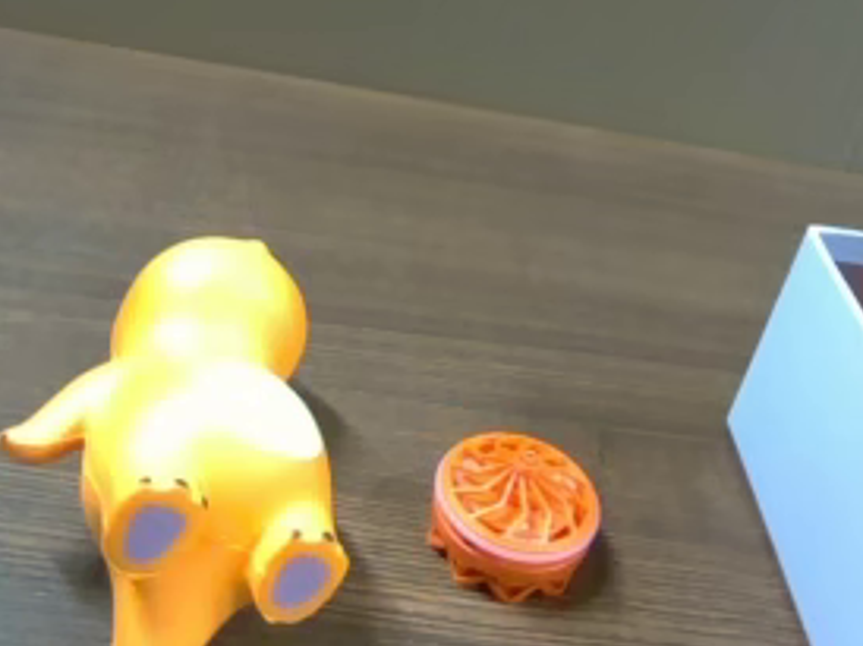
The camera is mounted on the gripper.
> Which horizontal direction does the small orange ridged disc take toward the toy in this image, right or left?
Left.
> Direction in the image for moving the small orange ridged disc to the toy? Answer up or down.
Up.
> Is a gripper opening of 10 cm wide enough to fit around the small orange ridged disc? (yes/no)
Yes.
